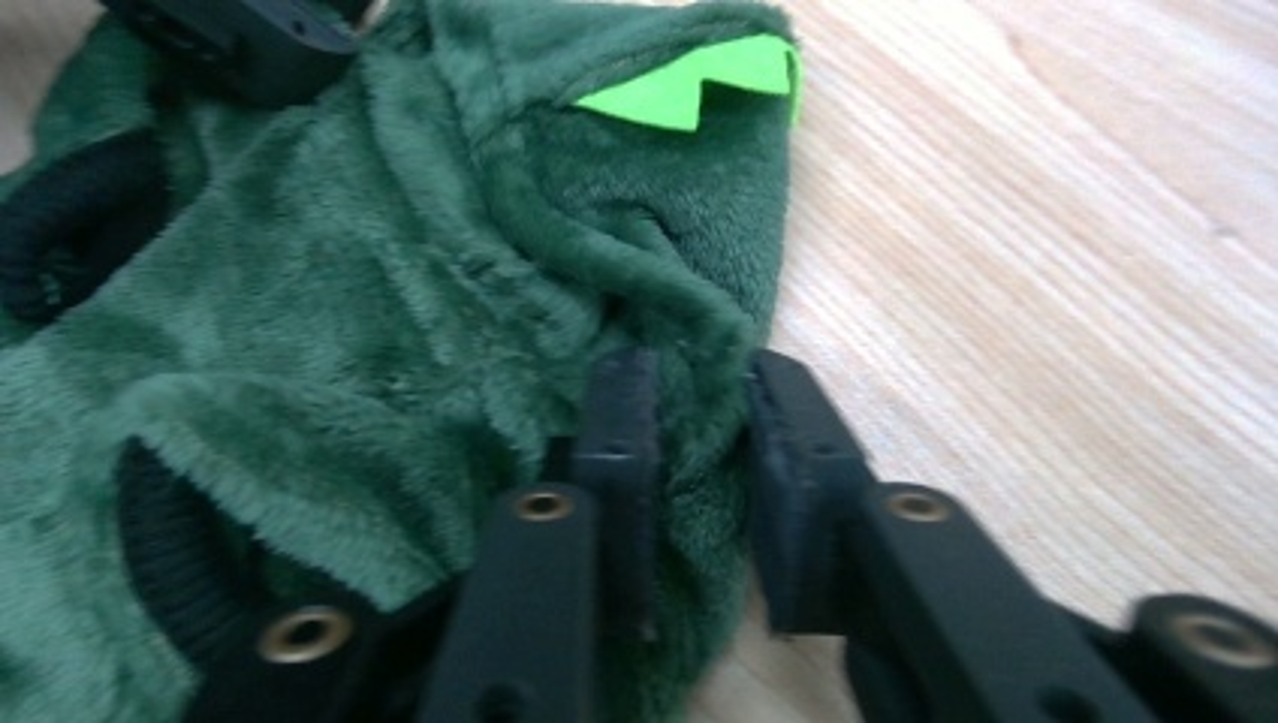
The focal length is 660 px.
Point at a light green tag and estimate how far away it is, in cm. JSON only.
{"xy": [752, 64], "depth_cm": 9.8}
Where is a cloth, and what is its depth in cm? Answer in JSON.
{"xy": [438, 233], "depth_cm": 10.4}
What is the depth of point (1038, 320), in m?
0.12
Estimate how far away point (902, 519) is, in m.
0.06
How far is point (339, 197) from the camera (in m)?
0.11
